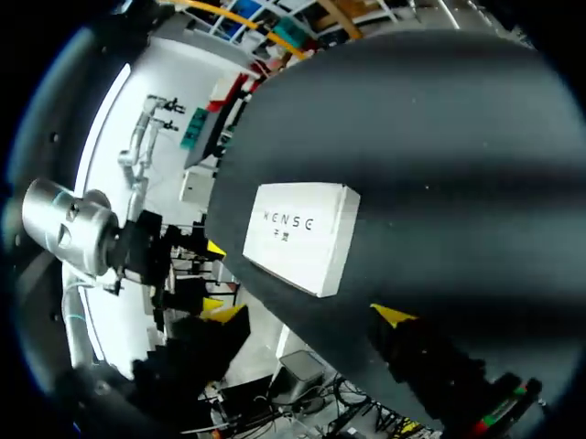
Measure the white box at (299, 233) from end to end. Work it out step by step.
Actual size ≈ 15.0 cm
Opposite edges: (287, 282), (312, 183)
Apparent size = √((312 - 287)² + (282 - 183)²) = 102 px
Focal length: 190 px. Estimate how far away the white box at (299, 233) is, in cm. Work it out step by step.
Depth = focal length × actual size / apparent size = 190 × 15.0 / 102 = 27.9 cm
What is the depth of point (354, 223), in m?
0.256
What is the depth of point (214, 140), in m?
1.105
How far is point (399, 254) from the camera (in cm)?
20.8
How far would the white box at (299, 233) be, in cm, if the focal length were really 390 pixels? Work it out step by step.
Depth = focal length × actual size / apparent size = 390 × 15.0 / 102 = 57.4 cm
